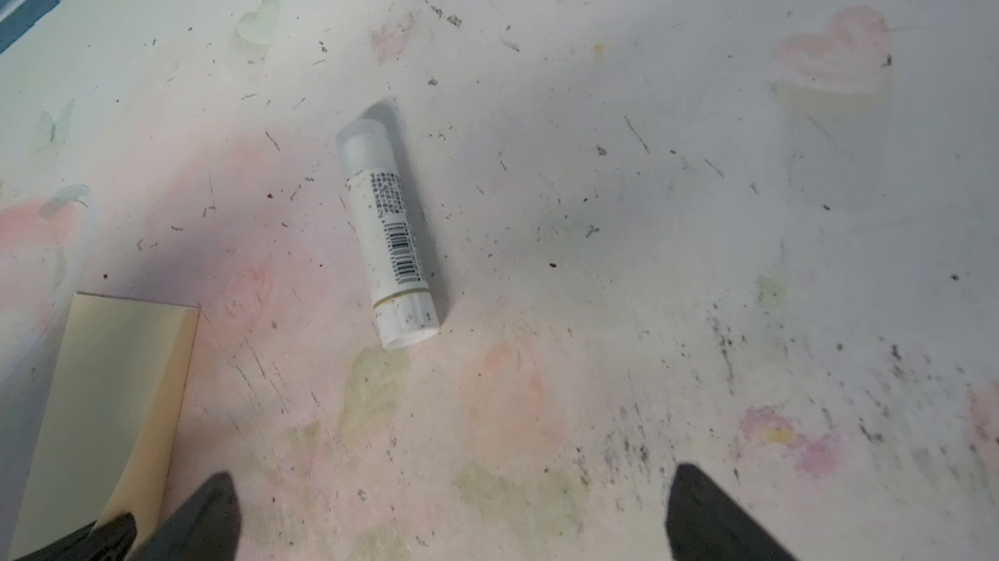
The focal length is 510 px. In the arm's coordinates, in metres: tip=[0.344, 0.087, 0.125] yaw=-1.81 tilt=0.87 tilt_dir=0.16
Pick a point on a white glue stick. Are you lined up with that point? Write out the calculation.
White glue stick: at (406, 320)
Spot straight below the gripper: (566, 436)
Error right in the picture ~ -0.055 m
Error up in the picture ~ 0.040 m
Picture right, in the arm's axes = (cos(yaw), sin(yaw)) = (cos(-1.81), sin(-1.81)) = (-0.237, -0.972)
Picture up, in the arm's axes = (-sin(yaw), cos(yaw)) = (0.972, -0.237)
Move = error right * picture right + error up * picture up = -0.055 * (-0.237, -0.972) + 0.040 * (0.972, -0.237) = (0.052, 0.044) m
Target = tip + move = (0.344, 0.087) + (0.052, 0.044) = (0.396, 0.131) m
Distance to move = sqrt(0.052**2 + 0.044**2) = 0.068 m
Lined up (within 0.02 m)? 0.068 >= 0.02, so no
